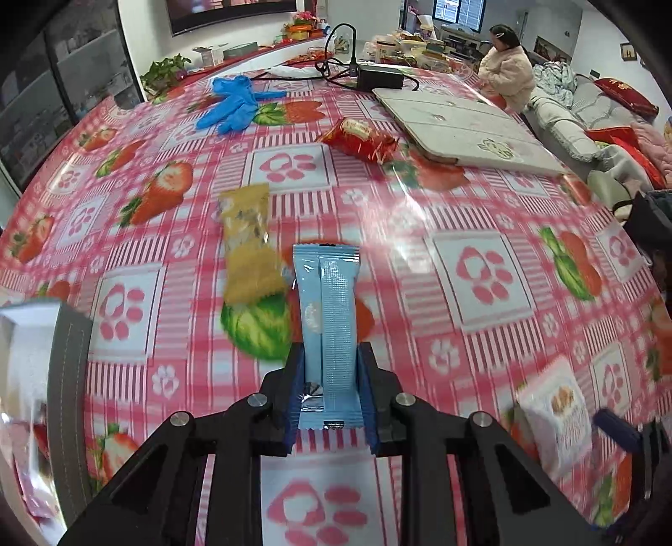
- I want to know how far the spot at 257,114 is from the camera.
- approx. 25.1 cm
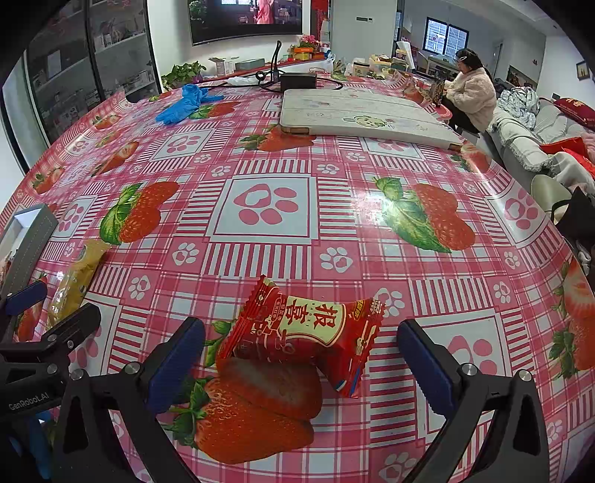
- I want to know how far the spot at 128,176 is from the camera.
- approx. 20.2 cm
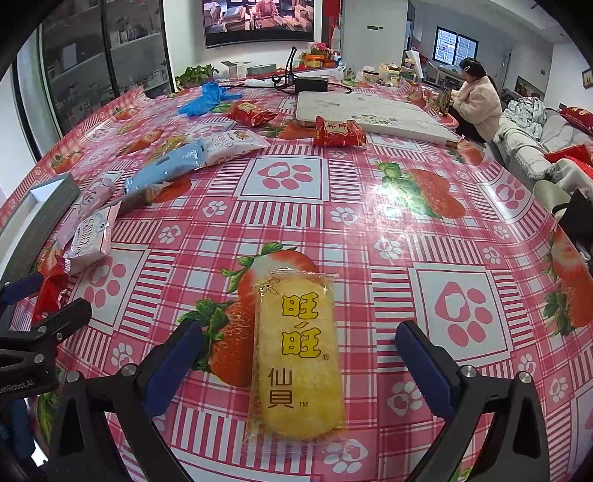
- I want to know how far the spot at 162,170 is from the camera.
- approx. 18.5 cm
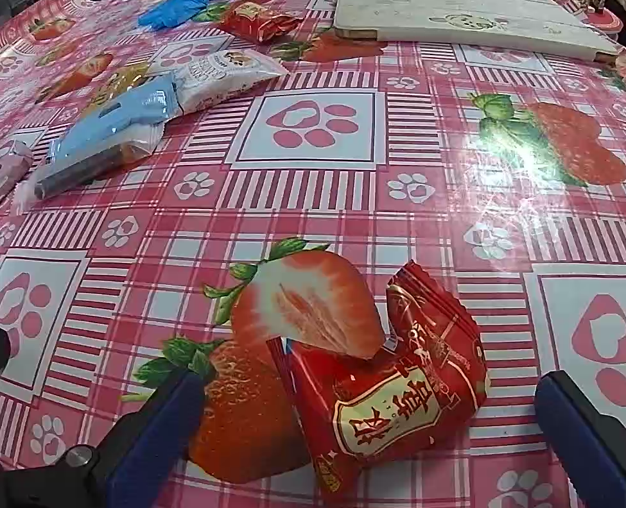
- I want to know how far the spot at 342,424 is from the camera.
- approx. 8.3 cm
